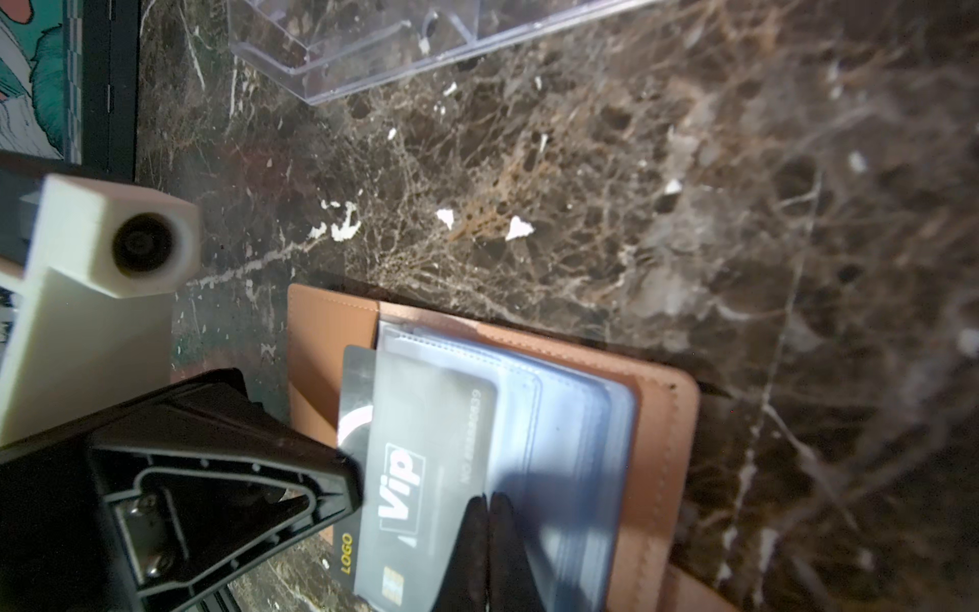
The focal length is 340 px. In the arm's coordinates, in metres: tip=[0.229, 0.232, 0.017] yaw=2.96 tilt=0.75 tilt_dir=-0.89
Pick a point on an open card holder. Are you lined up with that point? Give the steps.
Open card holder: at (662, 439)
Going straight down, the gripper lands at: (505, 496)
Offset right in the image ≈ 0.043 m
Offset up in the image ≈ 0.026 m
Image right, in the arm's axes = (cos(yaw), sin(yaw)) = (cos(2.96), sin(2.96)) = (-0.984, 0.181)
Image up, in the arm's axes = (-sin(yaw), cos(yaw)) = (-0.181, -0.984)
Move = offset right × image right + offset up × image up = 0.043 × (-0.984, 0.181) + 0.026 × (-0.181, -0.984) = (-0.047, -0.018) m
Target = tip + move = (0.229, 0.232) + (-0.047, -0.018) = (0.182, 0.214) m
Distance to move = √((-0.047)² + (-0.018)²) = 0.050 m
Lined up (within 0.02 m)? 0.050 ≥ 0.02, so no
